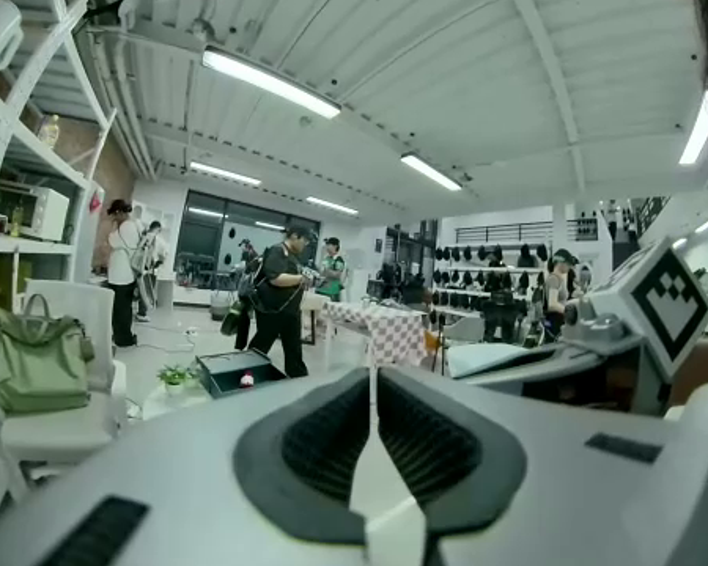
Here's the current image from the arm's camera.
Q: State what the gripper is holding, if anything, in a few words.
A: Nothing visible
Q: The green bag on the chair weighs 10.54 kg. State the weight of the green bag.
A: 10.54 kg
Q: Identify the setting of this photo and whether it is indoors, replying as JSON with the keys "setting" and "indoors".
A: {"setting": "large workshop-like room", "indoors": true}
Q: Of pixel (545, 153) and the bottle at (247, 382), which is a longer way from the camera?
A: pixel (545, 153)
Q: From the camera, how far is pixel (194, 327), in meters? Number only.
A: 3.23
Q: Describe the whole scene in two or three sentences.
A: Several people are standing or walking around a large, bright room with a white ceiling and long strip lights. A green bag rests on a pale chair at the left, and a table with a checked cloth stands near the middle. Shelves holding rows of dark items line the back on the right, and part of the gripper fills the foreground.
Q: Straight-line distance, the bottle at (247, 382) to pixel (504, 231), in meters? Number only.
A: 4.92
